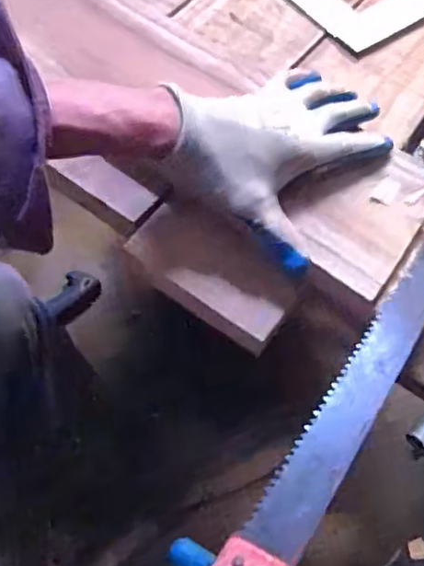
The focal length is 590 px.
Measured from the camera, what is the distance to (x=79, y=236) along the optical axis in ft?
3.269

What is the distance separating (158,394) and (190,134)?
0.594 meters

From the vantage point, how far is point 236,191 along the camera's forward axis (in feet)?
1.357

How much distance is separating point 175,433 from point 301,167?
57.7cm

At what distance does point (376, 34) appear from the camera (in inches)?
23.07

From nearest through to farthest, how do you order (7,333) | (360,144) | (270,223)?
(270,223) → (360,144) → (7,333)

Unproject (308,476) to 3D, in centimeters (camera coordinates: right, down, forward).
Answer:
(6.0, 11.8, 36.8)

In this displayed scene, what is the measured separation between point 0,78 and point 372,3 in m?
0.437

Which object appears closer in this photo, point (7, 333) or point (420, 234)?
point (420, 234)

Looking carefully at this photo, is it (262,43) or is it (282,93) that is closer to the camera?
(282,93)

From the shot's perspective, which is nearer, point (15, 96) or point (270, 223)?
point (15, 96)

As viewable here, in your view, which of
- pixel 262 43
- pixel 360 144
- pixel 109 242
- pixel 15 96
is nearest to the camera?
pixel 15 96

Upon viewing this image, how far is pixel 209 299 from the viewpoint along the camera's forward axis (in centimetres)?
45.5

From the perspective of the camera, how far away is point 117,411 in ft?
3.007

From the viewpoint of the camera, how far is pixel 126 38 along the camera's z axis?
1.773 feet

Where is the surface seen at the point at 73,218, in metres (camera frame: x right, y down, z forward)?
(-0.224, -0.107, 0.980)

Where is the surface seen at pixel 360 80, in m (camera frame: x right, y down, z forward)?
(0.146, -0.200, 0.562)

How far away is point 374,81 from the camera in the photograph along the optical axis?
1.846 feet

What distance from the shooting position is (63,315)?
1.031 metres

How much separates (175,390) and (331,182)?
552 mm

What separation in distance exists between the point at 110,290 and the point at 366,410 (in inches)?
27.92

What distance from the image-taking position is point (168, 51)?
1.746 ft

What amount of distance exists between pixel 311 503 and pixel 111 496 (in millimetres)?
579
